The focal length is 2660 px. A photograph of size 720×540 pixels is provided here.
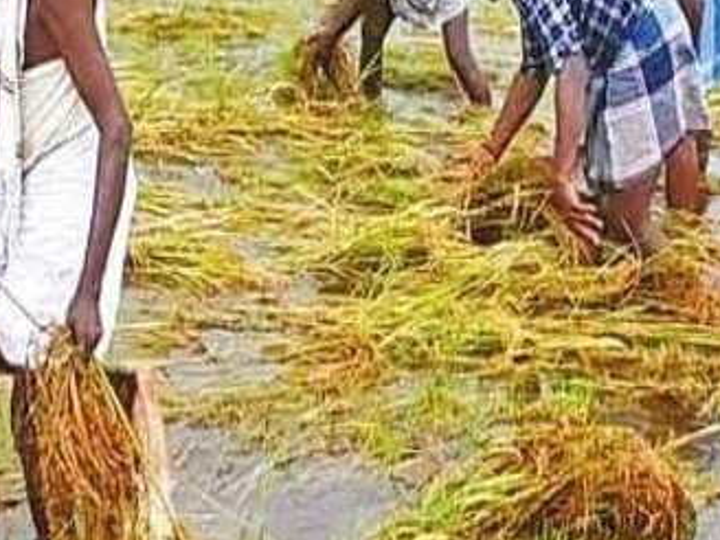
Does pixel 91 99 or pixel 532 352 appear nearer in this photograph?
pixel 91 99

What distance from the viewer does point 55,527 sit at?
4.76 meters

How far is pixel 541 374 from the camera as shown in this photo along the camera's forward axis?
20.3ft

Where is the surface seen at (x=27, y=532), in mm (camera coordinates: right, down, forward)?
(-654, 516, 5237)

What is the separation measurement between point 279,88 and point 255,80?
403 mm

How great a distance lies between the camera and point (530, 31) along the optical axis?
6.32 m

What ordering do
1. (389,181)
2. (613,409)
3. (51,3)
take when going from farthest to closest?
(389,181)
(613,409)
(51,3)

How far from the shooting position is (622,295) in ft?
21.7

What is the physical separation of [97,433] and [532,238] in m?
2.46

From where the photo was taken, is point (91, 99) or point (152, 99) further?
point (152, 99)

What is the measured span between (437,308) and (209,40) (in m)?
3.40

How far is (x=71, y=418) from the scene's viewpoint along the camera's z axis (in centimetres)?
458

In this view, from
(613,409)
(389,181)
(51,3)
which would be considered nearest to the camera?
(51,3)

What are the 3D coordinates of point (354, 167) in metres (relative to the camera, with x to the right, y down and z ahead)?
(-0.02, -0.30, 7.91)

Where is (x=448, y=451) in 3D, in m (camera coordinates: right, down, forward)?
(0.19, 0.39, 5.75)

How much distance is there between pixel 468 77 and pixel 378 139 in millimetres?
573

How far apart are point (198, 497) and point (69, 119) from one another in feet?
3.56

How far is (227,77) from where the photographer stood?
9.03 meters

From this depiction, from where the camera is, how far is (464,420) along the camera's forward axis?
5917 mm

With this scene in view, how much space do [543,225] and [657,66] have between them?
65 cm

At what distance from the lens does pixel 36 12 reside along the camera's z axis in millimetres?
4615

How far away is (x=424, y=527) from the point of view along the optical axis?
522 centimetres
